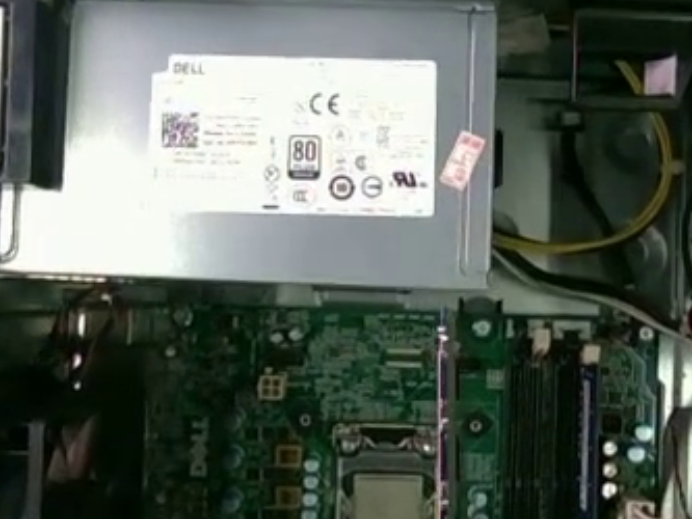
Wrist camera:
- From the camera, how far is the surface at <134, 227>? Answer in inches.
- Roughly 8.9 in.
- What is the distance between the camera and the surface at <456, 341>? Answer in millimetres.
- Its depth is about 357 mm.
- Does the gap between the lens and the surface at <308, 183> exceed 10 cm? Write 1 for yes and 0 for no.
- 1
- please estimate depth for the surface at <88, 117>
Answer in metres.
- That's 0.229 m.
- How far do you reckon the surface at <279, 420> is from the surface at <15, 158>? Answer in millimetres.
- roughly 182 mm
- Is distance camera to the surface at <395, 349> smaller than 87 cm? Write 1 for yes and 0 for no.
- 1
